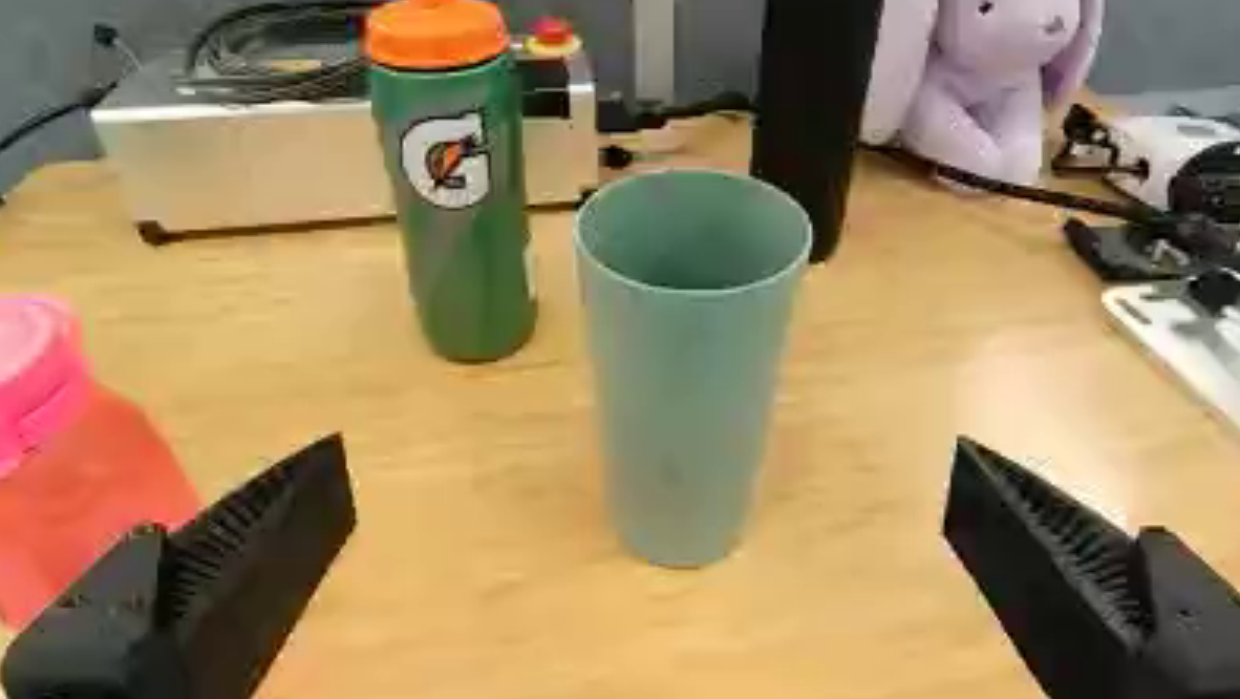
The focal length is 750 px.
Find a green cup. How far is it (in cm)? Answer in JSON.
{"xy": [690, 256], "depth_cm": 33.0}
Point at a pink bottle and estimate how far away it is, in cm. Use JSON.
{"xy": [39, 467], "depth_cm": 21.2}
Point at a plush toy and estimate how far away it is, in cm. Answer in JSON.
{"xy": [996, 4], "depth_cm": 55.8}
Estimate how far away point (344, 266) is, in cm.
53.8
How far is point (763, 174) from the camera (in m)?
0.53
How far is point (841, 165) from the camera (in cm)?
51.1
